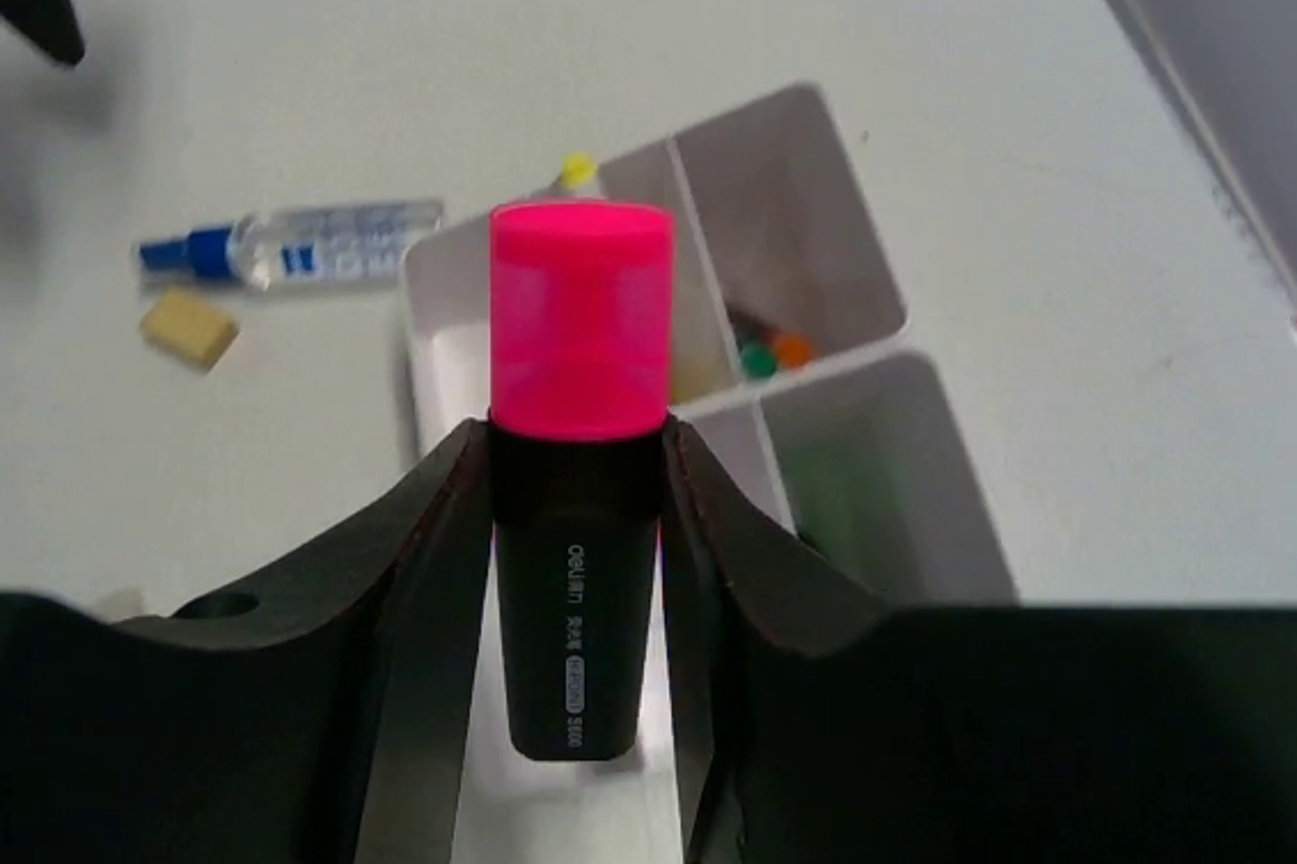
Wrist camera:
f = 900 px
[request] For my lab report, what is the width of the tan eraser at pixel (186,326)? A rough figure will do.
[reply] 1 inch.
[request] Work out how far the pink highlighter at pixel (578,269) is from the camera's viewpoint. A rough figure will do.
[reply] 5 inches.
[request] What's the depth of the tan eraser at pixel (186,326) in this frame? A rough figure will do.
[reply] 15 inches.
